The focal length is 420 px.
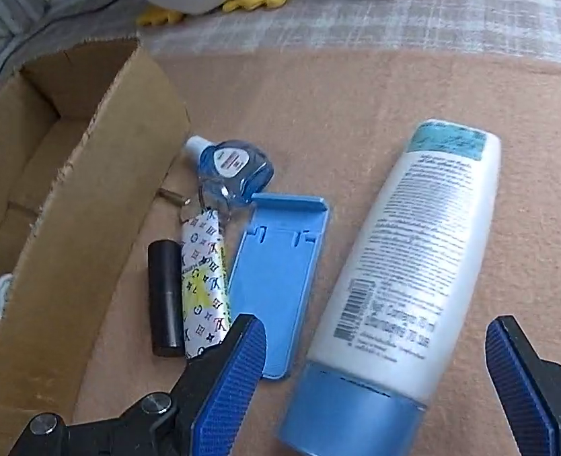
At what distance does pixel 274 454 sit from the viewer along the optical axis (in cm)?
14.5

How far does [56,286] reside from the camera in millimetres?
164

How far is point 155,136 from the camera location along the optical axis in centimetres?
20.8

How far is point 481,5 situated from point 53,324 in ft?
0.98

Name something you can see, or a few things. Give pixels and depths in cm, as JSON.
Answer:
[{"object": "lotion bottle", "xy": [413, 258], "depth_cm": 13.3}]

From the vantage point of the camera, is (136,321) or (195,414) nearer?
(195,414)

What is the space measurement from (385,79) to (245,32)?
123 millimetres

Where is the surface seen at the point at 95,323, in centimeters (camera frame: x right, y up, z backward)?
(-9.6, -4.7, -19.3)

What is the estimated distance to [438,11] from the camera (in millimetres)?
225

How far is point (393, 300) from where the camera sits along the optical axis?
5.04 inches

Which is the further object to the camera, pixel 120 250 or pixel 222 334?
pixel 120 250

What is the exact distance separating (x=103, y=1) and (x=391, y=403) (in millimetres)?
520

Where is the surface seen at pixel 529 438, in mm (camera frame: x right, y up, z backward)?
(50, -46, -69)

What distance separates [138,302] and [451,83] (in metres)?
0.19

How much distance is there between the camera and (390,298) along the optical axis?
129 mm

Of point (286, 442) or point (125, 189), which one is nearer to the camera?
point (286, 442)

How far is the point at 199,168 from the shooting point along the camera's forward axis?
0.689 feet

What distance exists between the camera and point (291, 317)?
0.16 meters
